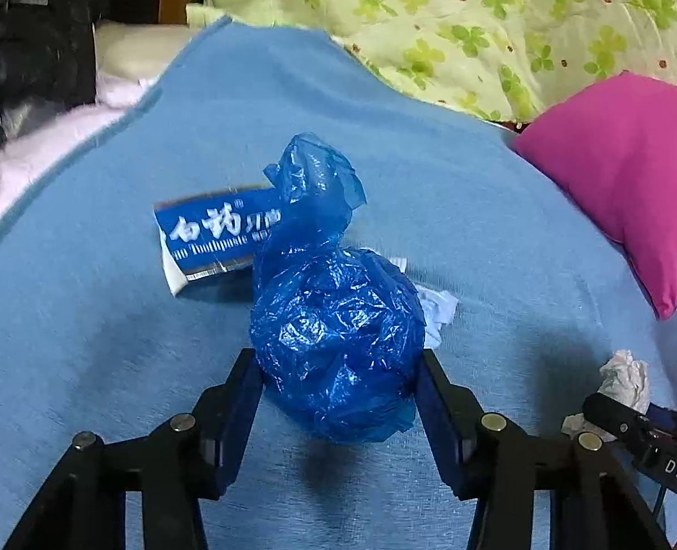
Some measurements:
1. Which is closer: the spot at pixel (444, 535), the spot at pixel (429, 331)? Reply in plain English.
Closer: the spot at pixel (444, 535)
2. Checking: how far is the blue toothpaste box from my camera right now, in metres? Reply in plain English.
The blue toothpaste box sits about 0.171 m away.
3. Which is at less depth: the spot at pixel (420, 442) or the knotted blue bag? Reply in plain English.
The knotted blue bag is in front.
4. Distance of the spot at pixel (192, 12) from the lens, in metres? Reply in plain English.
0.531 m.
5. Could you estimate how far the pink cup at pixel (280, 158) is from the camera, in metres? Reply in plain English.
I don't see the pink cup anywhere in the frame.
